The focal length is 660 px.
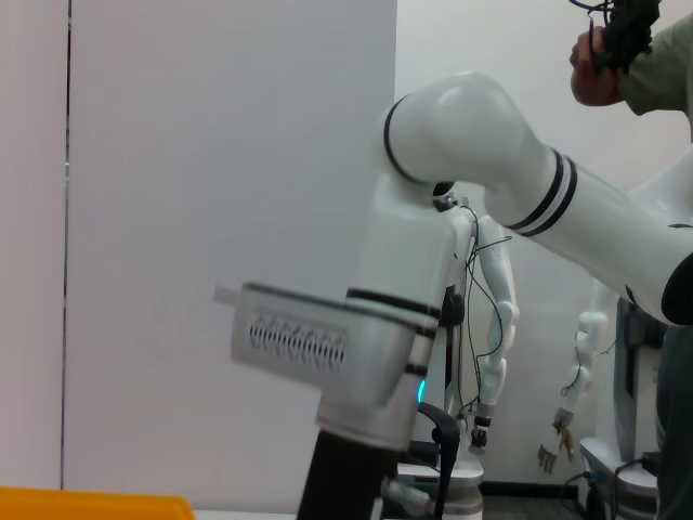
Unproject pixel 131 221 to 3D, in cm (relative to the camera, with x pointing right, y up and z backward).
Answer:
(-25.9, 5.2, -82.6)

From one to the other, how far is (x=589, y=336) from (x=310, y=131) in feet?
6.322

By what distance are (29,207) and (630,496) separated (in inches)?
94.72

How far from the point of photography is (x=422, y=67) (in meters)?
2.818

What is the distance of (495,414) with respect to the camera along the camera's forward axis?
9.730ft

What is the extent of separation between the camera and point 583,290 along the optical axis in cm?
292.0

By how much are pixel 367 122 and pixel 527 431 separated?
246.7 centimetres

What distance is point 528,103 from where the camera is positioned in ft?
9.283

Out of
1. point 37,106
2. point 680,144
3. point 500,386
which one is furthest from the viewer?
point 680,144

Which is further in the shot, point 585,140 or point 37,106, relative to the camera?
point 585,140

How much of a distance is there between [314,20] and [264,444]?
53.2cm

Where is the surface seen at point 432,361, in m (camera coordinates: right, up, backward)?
(0.375, -0.395, -2.656)

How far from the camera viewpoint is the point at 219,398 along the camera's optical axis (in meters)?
0.835

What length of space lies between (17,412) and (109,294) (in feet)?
0.559

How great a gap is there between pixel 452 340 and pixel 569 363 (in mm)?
600

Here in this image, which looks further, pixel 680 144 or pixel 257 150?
pixel 680 144

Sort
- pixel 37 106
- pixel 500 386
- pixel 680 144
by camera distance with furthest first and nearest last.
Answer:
pixel 680 144
pixel 500 386
pixel 37 106

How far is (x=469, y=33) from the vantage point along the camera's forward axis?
2.812 metres

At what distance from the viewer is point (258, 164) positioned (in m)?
0.824

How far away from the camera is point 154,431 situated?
0.837m

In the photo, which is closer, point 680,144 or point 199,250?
point 199,250

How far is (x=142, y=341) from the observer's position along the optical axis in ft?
2.734

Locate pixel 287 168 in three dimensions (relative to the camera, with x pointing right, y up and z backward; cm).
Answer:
(-6.5, 11.9, -82.4)
